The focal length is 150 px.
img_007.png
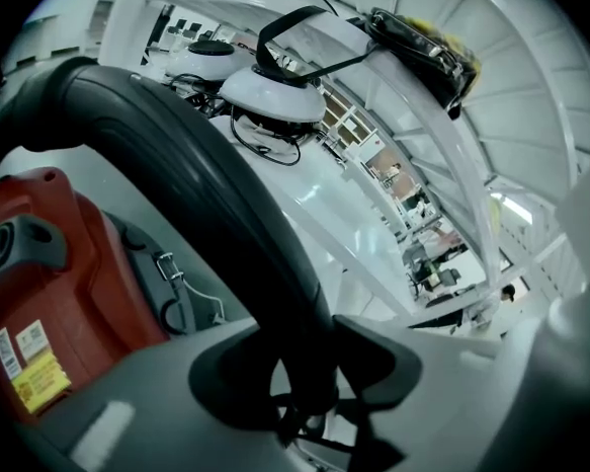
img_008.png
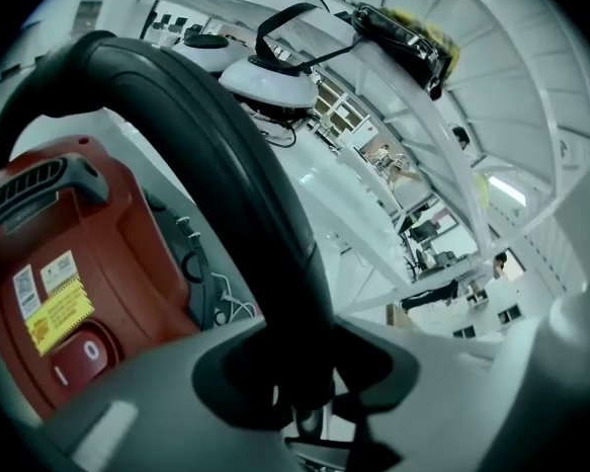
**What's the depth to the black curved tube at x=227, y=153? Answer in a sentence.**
The black curved tube at x=227, y=153 sits 4.8 centimetres from the camera.

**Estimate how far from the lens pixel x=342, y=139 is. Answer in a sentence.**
Pixel x=342, y=139 is at a depth of 409.6 centimetres.

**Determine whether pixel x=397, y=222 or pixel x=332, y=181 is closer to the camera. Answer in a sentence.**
Pixel x=397, y=222 and pixel x=332, y=181 differ in depth, and the closer of them is pixel x=332, y=181.

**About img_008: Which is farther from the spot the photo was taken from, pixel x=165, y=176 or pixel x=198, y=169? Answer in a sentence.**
Between pixel x=165, y=176 and pixel x=198, y=169, the more distant from the lens is pixel x=165, y=176.

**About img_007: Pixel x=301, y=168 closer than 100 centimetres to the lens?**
yep

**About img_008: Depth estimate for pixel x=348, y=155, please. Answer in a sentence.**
The picture puts pixel x=348, y=155 at a depth of 90.0 centimetres.

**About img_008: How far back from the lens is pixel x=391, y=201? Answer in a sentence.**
The depth of pixel x=391, y=201 is 95.6 centimetres.

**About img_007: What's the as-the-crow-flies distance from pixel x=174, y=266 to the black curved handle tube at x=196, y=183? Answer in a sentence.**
Going straight from pixel x=174, y=266 to the black curved handle tube at x=196, y=183 covers 19.6 centimetres.

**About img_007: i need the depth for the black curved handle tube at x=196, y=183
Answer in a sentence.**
Looking through the camera, the black curved handle tube at x=196, y=183 is about 4.4 centimetres away.

